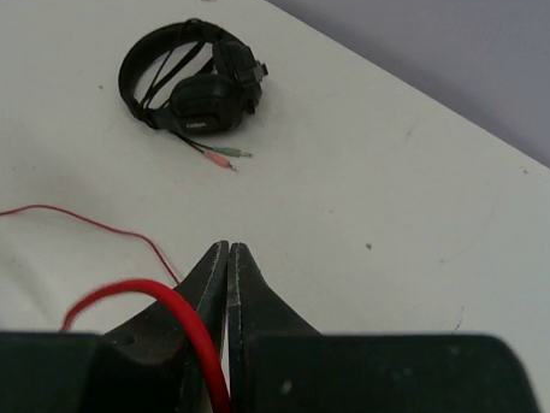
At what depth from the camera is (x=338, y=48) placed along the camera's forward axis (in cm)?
65.1

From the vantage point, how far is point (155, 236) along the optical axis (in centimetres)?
50.2

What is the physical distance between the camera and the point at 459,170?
542 mm

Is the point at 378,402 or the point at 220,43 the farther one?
the point at 220,43

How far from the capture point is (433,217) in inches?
20.14

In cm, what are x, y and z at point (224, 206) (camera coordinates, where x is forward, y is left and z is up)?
(52.0, 5.6, 0.0)

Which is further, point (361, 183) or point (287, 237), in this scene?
point (361, 183)

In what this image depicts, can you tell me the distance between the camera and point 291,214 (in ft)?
1.69

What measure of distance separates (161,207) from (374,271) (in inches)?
9.37

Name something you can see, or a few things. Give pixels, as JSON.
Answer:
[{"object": "cable", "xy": [208, 353]}]

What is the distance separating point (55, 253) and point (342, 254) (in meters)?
0.30

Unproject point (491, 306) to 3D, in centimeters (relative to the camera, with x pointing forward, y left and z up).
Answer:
(45.9, -20.6, -9.5)

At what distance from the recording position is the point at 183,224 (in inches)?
20.02

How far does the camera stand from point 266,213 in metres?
0.52

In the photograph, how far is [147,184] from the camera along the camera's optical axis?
0.54 metres

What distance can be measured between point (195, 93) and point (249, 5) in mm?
264

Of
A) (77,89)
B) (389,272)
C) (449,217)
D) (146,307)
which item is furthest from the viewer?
(77,89)

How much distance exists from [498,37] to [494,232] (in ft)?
0.67
